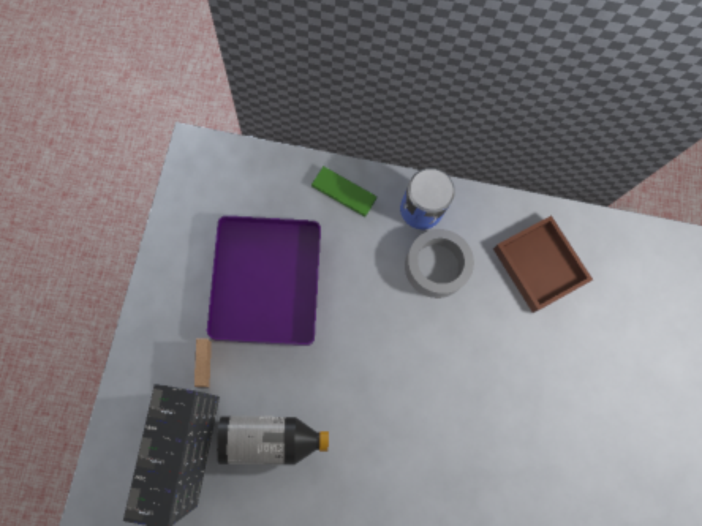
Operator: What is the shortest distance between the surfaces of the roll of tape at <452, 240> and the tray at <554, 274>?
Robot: Approx. 5 centimeters
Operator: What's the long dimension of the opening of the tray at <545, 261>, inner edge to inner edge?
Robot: Approx. 11 centimeters
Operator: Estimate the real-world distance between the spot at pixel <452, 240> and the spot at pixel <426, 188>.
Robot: Approx. 11 centimeters
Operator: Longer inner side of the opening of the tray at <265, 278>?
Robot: Approx. 20 centimeters
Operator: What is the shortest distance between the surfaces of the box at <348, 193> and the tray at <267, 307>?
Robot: Approx. 6 centimeters
